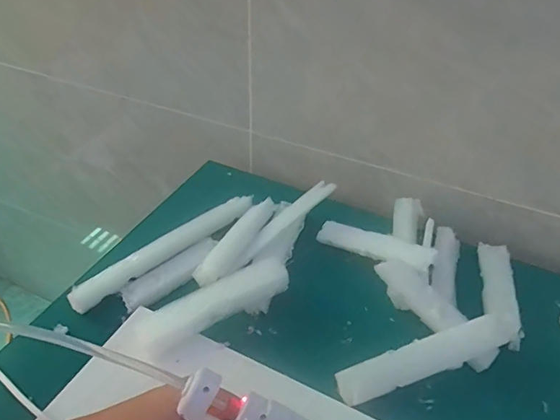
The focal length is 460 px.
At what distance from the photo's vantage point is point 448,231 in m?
0.56

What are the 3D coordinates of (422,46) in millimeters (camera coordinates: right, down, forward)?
(160, -184, 516)

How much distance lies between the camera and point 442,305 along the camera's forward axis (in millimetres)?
468

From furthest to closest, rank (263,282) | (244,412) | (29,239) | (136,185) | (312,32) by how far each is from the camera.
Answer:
1. (136,185)
2. (29,239)
3. (312,32)
4. (263,282)
5. (244,412)

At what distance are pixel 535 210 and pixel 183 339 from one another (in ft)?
1.45

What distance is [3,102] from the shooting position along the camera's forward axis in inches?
49.77

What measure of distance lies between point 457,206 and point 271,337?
0.31 meters

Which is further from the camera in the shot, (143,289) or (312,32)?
(312,32)

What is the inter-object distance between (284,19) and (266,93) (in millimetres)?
107

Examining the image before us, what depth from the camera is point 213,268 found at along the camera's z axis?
50.5 cm

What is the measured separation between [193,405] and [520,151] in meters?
0.46

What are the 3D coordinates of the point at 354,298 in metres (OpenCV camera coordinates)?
(0.084, 0.100, 0.520)

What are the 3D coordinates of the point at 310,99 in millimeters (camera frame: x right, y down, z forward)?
(43, -154, 643)

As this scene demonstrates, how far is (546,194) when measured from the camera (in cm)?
55.3

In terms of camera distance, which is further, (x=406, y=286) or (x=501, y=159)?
(x=501, y=159)

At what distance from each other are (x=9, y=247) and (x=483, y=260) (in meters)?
1.47

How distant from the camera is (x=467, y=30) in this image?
19.37 inches

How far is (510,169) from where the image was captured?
56.0cm

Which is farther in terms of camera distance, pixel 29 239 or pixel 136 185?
pixel 136 185

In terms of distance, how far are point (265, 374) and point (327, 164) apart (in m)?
0.35

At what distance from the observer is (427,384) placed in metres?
0.43

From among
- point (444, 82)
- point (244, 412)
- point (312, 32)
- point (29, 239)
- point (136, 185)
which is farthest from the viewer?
point (136, 185)

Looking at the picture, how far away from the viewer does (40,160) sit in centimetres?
149.1
